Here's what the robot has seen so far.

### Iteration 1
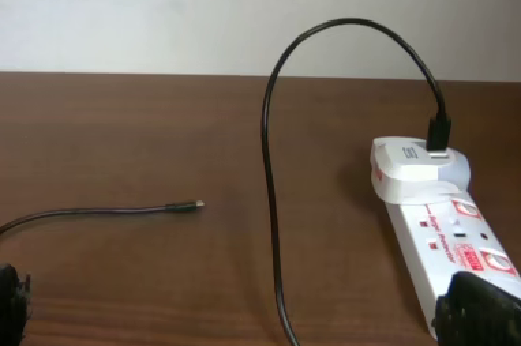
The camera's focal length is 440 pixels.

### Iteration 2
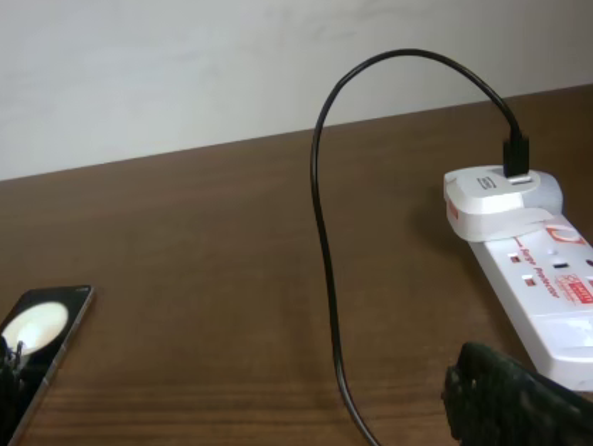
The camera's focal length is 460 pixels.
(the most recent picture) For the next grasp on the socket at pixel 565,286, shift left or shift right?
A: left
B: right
B
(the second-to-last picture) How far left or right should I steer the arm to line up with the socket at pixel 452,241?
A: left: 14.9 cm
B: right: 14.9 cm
B
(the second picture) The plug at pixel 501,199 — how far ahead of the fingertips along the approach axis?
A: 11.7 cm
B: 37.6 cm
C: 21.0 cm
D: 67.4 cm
C
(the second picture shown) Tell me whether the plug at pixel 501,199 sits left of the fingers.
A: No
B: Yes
A
